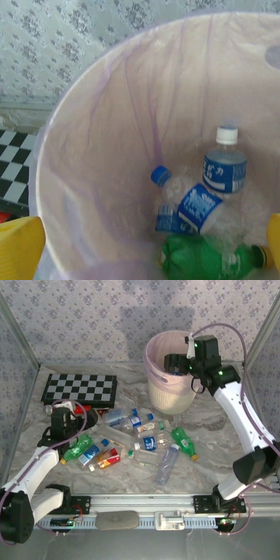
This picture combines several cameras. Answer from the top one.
(1) am i left of the bin at pixel 101,117
Solution: no
(2) So is the blue-capped bottle at pixel 191,210 left of the fingers, or right of them?
Solution: right
(3) how far in front of the tool tip is the bin at pixel 101,117, along the approach
Solution: 16.2 centimeters
(4) Is the green bottle at pixel 205,259 right of the gripper or left of it?
Solution: right
(5) Which way should the end effector shift to line up with the white-capped bottle at pixel 224,166, left or right?
Solution: right
(6) Tell me the along-axis distance from the gripper's tips to the green bottle at pixel 205,259.
Solution: 13.0 centimeters
